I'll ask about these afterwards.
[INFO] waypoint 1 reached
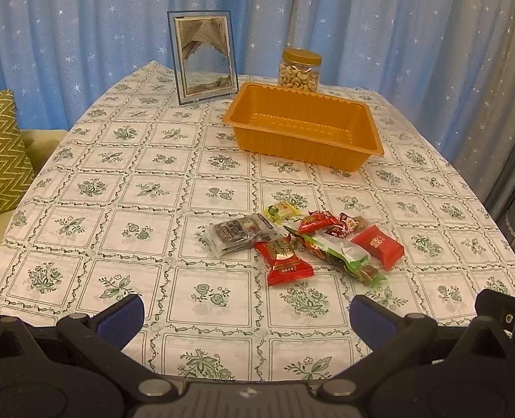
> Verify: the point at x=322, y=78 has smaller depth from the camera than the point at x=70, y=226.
no
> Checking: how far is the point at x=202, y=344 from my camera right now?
Roughly 27.8 centimeters.
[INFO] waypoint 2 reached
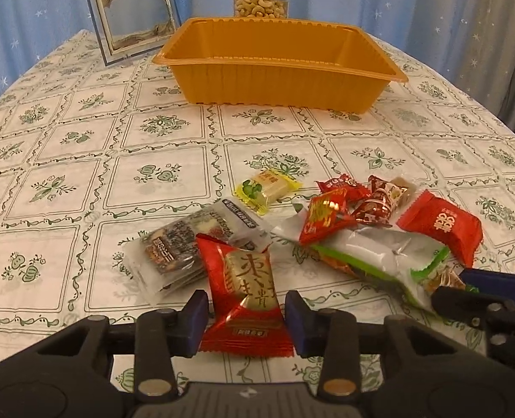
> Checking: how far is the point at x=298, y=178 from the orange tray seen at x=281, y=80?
My estimate is 12.2 centimeters.
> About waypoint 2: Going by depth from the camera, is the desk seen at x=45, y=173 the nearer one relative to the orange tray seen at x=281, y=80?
yes
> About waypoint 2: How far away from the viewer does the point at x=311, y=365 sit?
14.9 centimeters, roughly.
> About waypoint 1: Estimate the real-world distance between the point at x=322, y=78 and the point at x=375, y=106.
Around 26.2 centimeters, point to point.
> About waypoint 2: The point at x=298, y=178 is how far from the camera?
I'd say 25.8 centimeters.
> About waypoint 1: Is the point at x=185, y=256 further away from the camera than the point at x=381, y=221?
no
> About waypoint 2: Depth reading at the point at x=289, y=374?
About 14.4 centimeters from the camera.
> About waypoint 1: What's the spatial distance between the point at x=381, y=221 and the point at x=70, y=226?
That's roughly 44.6 centimeters.
